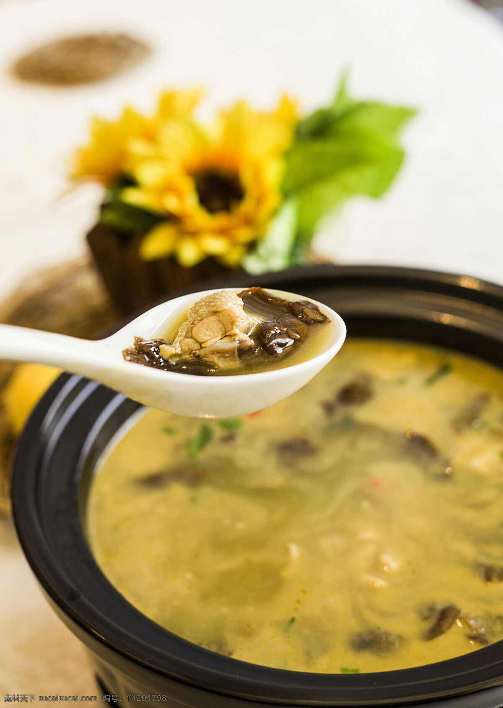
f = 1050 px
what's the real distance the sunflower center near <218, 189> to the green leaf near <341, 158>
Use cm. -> about 6.5cm
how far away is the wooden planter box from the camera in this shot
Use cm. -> about 53.8cm
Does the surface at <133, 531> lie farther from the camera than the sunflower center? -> no
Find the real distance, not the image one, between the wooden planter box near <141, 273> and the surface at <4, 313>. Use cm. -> about 8.3cm
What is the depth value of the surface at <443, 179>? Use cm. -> about 67.8cm
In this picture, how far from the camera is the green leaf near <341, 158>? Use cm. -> about 53.4cm
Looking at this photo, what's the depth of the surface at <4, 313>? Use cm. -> about 56.4cm
